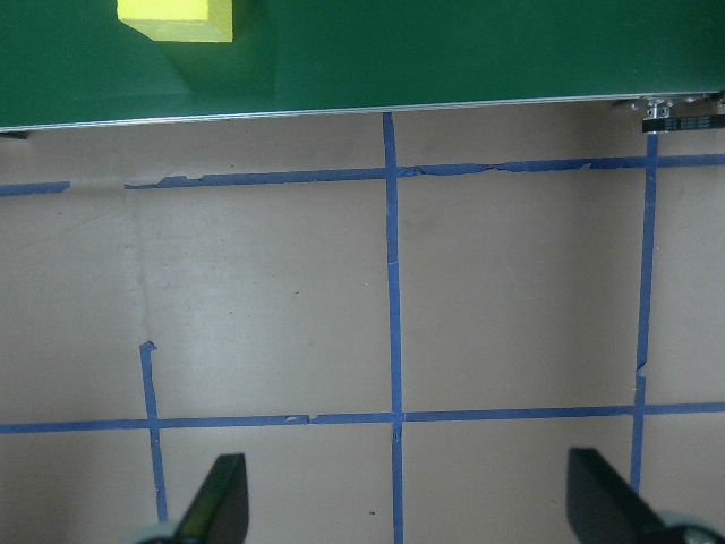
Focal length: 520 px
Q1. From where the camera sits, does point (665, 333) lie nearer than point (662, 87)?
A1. No

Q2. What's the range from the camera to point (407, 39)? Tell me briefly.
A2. 400 millimetres, roughly.

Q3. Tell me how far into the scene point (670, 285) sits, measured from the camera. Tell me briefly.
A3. Maybe 497 millimetres.

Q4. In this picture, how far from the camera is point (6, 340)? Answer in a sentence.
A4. It's 518 millimetres away.

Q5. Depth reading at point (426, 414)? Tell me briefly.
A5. Estimated at 522 millimetres.

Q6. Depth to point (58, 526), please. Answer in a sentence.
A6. It's 550 millimetres away.

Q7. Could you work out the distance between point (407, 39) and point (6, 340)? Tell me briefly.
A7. ~475 millimetres

